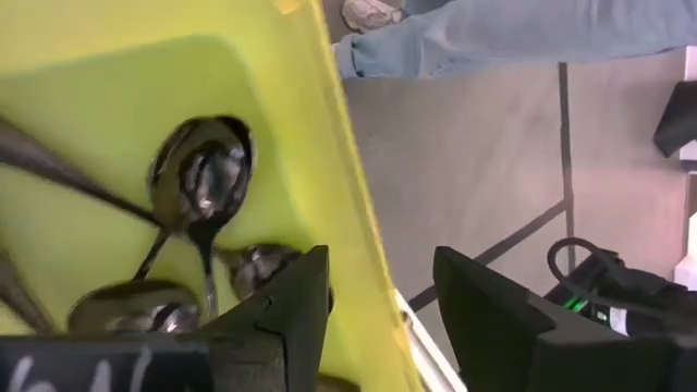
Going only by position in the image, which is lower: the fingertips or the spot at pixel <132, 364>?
The spot at pixel <132, 364>.
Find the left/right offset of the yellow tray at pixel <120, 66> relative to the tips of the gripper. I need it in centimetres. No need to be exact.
Left 10 cm.
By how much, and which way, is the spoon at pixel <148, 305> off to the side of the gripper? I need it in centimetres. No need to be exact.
Left 9 cm.
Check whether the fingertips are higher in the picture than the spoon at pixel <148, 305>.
Yes.
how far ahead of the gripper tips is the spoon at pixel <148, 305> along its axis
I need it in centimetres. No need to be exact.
2 cm.
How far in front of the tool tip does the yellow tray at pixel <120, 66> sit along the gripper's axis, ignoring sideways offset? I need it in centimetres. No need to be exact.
5 cm.
